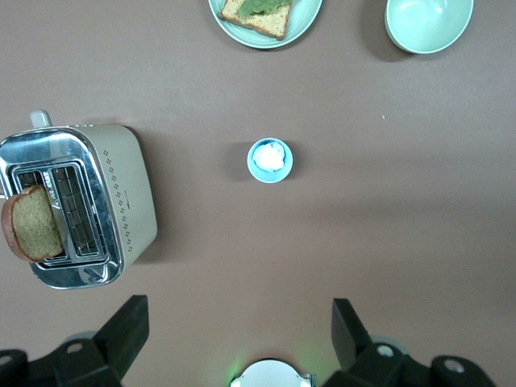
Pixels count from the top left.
gripper move toward the light-blue cup located at (264, 176) (millimeters) = right by 16, up by 62, forward by 421
jaw alignment to the toaster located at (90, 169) (millimeters) = left by 233, up by 76
forward gap from the gripper tips along the approach axis to the toaster (millimeters) = 287
